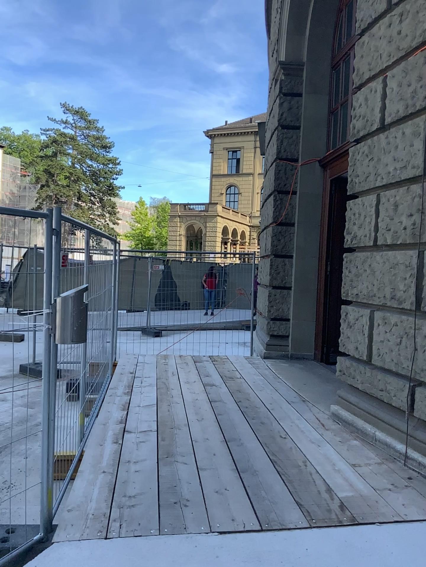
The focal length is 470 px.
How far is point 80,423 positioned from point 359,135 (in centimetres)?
357

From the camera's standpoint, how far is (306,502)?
2.89 meters

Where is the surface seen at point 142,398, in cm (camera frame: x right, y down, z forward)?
(-74, 128, 496)

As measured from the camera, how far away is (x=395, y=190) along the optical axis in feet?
12.2

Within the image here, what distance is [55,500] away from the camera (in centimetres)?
290

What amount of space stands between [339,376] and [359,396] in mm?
331

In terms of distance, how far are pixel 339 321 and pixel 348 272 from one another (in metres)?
0.48

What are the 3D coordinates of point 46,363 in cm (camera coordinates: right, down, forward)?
(-89, 46, 254)

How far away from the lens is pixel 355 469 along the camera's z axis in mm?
3350

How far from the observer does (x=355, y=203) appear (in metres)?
4.44

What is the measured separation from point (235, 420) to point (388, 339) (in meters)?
1.57

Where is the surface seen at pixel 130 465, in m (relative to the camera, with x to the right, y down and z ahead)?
(-0.58, 1.34, 3.37)

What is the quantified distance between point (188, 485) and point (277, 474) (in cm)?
64

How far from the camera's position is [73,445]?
402 cm

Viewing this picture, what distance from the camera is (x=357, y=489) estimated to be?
3.06 meters

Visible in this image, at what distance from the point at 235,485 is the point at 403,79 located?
329 centimetres

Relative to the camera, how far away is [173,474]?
324 cm

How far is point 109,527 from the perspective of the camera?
8.54ft
